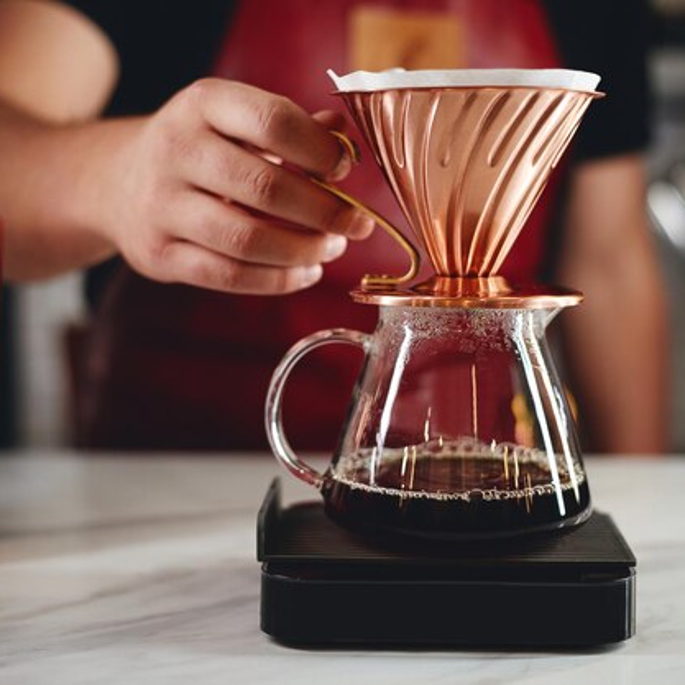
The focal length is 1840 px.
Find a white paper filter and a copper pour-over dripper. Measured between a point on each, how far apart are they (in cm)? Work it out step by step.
White paper filter: at (465, 79), depth: about 71.8 cm
Copper pour-over dripper: at (464, 178), depth: about 74.7 cm
Difference in the image plane: about 3.6 cm
Depth difference = 74.7 - 71.8 = 2.9 cm
Distance = sqrt(difference in the image plane^2 + depth difference^2) = sqrt(3.6^2 + 2.9^2) = 4.6 cm
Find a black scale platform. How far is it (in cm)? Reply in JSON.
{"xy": [439, 585], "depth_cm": 74.4}
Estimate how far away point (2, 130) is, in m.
1.113
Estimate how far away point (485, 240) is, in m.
0.763
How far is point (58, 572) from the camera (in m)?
0.867
